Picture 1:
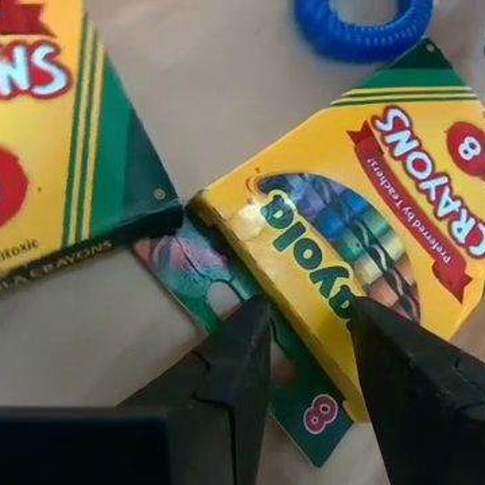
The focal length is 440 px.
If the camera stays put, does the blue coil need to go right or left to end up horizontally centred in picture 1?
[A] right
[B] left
B
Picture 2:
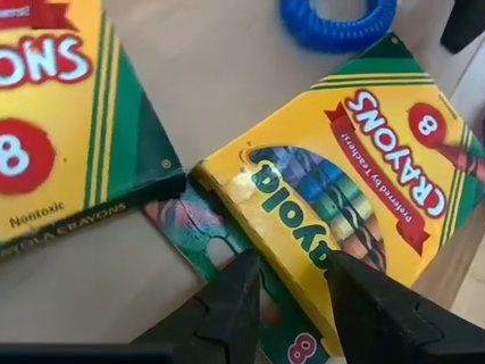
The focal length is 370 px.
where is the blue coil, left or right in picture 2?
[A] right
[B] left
A
